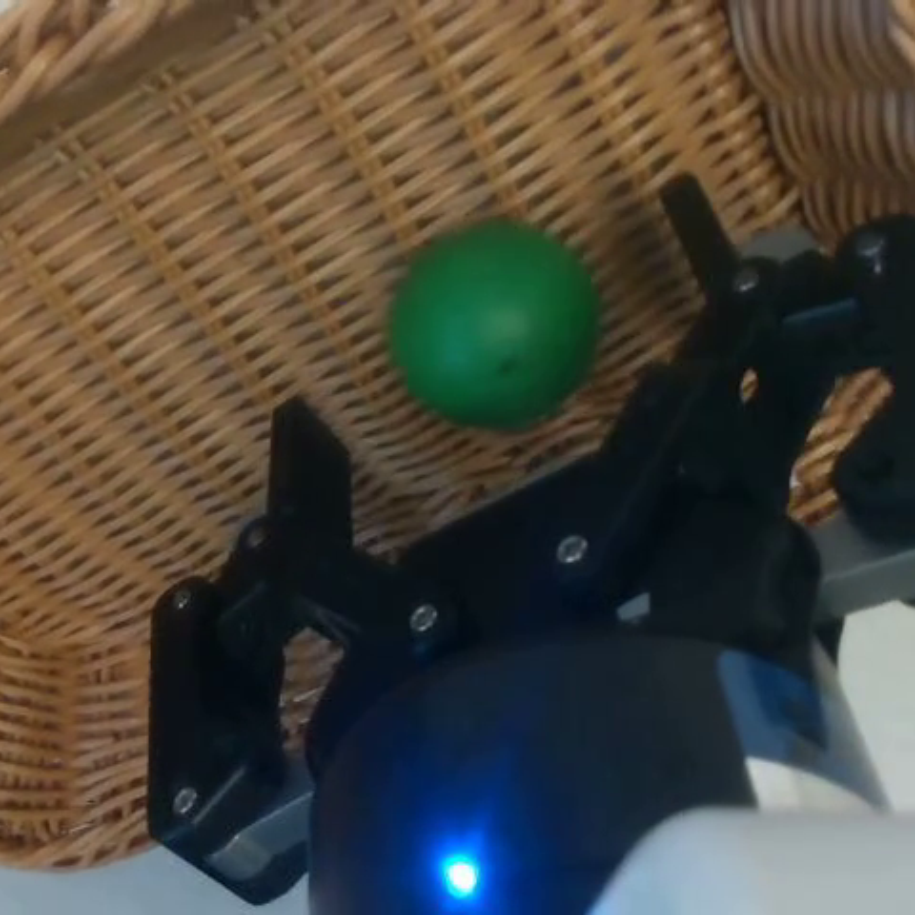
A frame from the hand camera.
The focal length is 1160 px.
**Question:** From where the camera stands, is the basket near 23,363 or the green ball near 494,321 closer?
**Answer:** the green ball

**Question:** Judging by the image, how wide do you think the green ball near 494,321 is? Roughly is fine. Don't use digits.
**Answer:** four centimetres

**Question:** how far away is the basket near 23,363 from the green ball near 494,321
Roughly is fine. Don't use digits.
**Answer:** eleven centimetres

